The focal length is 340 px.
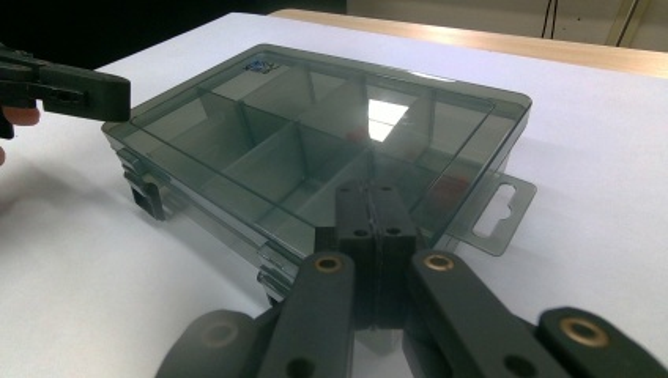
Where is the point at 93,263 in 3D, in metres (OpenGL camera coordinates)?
(-0.129, -0.040, -0.183)

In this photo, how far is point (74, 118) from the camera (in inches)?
12.50

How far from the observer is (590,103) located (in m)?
0.23

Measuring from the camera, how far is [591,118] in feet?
0.72

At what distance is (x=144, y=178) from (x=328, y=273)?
153 mm

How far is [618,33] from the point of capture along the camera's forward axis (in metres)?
1.12

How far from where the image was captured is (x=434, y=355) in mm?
64

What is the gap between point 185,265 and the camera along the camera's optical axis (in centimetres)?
17.4

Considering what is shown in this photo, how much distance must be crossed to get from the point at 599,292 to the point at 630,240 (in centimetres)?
3.6

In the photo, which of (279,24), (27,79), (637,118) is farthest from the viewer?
(279,24)

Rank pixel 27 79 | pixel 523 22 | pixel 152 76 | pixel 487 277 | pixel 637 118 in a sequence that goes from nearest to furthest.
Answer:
pixel 487 277, pixel 27 79, pixel 637 118, pixel 152 76, pixel 523 22

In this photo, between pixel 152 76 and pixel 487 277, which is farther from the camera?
pixel 152 76

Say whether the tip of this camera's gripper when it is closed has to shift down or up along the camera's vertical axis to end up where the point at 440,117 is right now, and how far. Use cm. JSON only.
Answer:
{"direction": "up", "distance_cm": 4.6}

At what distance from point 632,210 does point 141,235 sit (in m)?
0.26

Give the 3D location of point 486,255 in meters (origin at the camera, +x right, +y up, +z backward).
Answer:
(0.070, -0.030, -0.156)

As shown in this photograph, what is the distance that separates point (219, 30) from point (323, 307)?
49.0 centimetres

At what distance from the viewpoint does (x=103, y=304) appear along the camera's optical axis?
0.16 meters

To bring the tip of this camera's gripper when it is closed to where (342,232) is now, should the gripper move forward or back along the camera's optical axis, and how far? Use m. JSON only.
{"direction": "back", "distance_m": 0.034}

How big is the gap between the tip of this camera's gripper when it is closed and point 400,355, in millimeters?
58

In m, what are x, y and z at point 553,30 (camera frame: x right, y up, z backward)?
(0.784, 0.564, -1.202)

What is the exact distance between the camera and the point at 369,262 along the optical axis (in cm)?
7.8

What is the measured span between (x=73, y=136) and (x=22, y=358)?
207 millimetres

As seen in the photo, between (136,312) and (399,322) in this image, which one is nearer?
(399,322)

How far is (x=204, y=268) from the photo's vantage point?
17.2 cm

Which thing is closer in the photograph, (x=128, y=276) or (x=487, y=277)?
(x=487, y=277)

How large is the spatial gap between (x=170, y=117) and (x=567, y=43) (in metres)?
0.39

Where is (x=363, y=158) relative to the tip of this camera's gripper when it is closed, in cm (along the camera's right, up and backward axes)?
(0.5, 2.3, -4.4)
